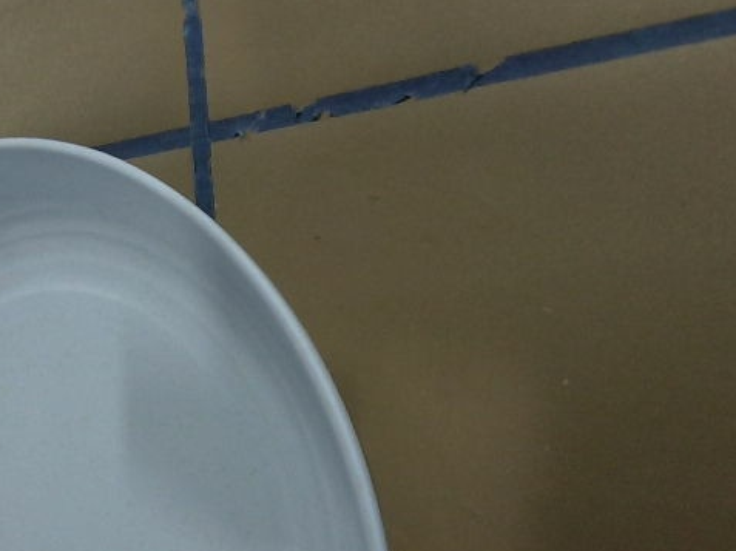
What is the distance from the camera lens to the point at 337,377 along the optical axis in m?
0.30

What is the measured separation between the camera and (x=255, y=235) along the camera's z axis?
31.3 cm

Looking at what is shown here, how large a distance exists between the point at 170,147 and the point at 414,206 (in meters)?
0.12

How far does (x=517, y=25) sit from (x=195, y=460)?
20.4cm

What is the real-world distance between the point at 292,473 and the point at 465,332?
12.9cm

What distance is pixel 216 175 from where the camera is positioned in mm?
321

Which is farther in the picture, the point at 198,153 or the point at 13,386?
the point at 198,153

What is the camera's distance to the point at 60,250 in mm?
189

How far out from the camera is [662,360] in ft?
0.85

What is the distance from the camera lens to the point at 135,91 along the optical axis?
33.7 cm

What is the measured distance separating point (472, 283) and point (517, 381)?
0.04 meters

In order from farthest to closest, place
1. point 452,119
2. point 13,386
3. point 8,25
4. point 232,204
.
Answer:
point 8,25 → point 232,204 → point 452,119 → point 13,386

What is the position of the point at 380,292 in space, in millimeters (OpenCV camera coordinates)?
(5, 7, 294)

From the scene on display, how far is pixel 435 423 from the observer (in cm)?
28.4

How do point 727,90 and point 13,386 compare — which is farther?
point 727,90

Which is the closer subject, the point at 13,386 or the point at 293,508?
the point at 293,508

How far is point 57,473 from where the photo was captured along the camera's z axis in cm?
19.3

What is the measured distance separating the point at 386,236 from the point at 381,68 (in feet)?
0.23

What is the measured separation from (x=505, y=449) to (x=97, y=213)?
17.4 centimetres

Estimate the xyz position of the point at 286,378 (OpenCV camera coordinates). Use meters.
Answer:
(-0.019, 0.024, 0.165)

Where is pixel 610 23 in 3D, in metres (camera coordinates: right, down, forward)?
(0.091, -0.095, 0.270)

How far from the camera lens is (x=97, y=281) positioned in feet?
0.62

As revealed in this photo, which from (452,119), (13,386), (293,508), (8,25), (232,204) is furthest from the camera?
(8,25)
